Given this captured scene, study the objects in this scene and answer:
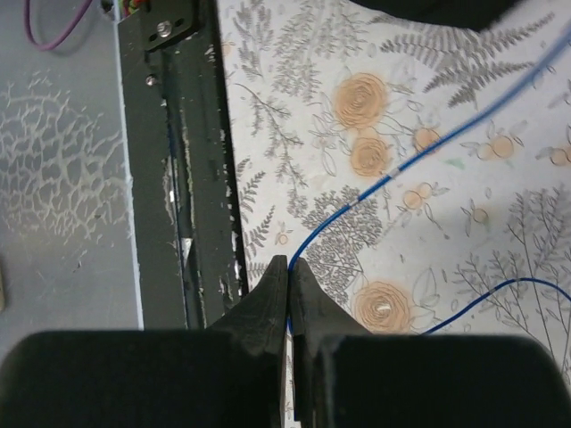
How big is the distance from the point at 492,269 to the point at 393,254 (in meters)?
0.061

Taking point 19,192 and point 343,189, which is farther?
point 19,192

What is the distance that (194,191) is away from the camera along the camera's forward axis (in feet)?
1.149

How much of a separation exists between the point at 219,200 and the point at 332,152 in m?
0.110

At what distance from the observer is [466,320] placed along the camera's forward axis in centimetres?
23.3

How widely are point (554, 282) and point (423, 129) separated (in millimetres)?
118

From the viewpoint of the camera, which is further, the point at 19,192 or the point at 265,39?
the point at 19,192

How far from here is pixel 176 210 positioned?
0.356 meters

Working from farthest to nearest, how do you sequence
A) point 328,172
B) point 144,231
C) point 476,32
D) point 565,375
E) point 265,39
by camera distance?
point 144,231, point 265,39, point 328,172, point 476,32, point 565,375

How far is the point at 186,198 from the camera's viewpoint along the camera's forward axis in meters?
0.353

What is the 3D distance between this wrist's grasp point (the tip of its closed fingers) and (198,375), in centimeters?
11.8

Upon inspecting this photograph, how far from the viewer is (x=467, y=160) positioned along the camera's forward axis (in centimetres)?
23.6

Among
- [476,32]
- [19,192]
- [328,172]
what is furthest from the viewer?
[19,192]

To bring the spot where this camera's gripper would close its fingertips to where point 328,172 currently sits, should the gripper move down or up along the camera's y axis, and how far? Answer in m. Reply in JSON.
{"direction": "up", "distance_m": 0.050}

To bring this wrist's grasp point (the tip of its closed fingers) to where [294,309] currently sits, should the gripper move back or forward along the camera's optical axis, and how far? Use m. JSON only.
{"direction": "back", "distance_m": 0.057}

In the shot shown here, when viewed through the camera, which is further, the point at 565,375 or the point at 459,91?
the point at 459,91

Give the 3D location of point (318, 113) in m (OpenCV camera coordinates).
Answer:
(0.025, -0.075, 0.290)

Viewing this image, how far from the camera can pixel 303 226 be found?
0.293 meters

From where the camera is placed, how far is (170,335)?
0.034 meters

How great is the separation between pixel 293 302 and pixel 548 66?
0.218 meters

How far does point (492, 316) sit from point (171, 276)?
0.861 ft

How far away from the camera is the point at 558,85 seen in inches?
8.39

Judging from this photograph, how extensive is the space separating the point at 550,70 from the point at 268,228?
211mm

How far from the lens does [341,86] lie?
0.281 m

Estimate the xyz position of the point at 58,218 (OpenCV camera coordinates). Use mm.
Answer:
(-266, 6, 455)

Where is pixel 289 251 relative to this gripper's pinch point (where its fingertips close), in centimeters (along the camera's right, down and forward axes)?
(0.1, 0.9, 14.9)

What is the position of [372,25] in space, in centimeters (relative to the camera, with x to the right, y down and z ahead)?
(6.1, -13.3, 27.0)
